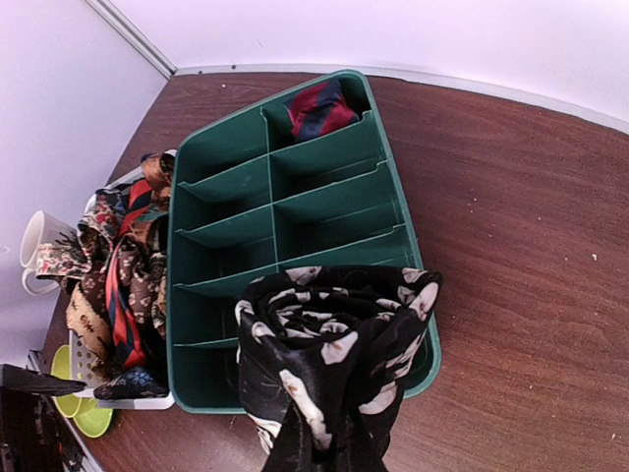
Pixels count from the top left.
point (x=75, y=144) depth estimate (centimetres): 53.6
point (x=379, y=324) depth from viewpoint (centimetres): 8.2
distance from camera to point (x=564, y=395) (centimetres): 21.6
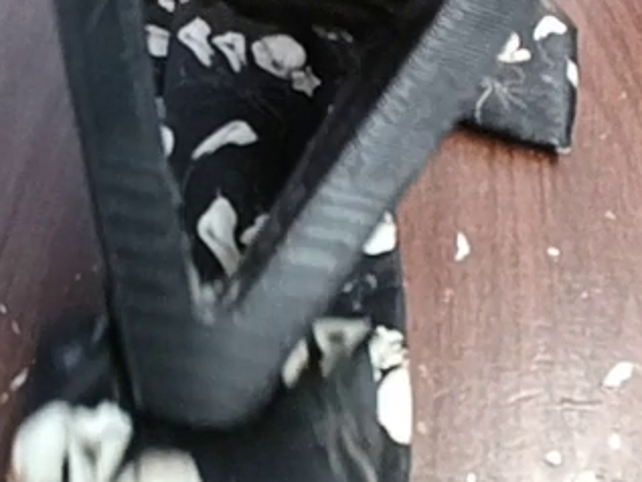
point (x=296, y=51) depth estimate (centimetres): 15.3
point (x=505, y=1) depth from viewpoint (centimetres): 7.6
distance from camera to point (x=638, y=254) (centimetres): 14.1
